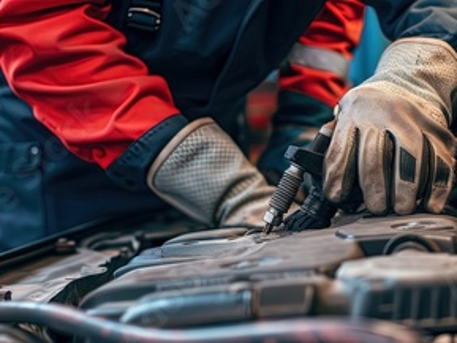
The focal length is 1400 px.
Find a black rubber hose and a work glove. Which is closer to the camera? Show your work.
Black rubber hose: pixel (169, 340), depth ~ 109.9 cm
Work glove: pixel (397, 131), depth ~ 143.7 cm
Depths: 109.9 < 143.7
Answer: black rubber hose
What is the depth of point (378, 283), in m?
1.12
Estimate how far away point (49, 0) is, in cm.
165.1
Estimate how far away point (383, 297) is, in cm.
111.6
